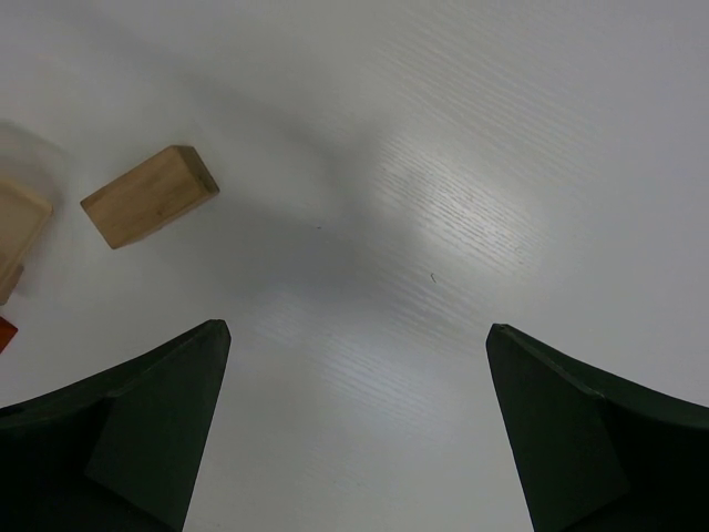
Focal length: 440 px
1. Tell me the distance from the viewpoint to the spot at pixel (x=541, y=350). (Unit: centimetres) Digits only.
11.3
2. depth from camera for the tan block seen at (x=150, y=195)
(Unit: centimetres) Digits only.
22.1
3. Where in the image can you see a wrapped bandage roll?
not in view
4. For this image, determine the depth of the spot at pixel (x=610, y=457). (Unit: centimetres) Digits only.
7.6
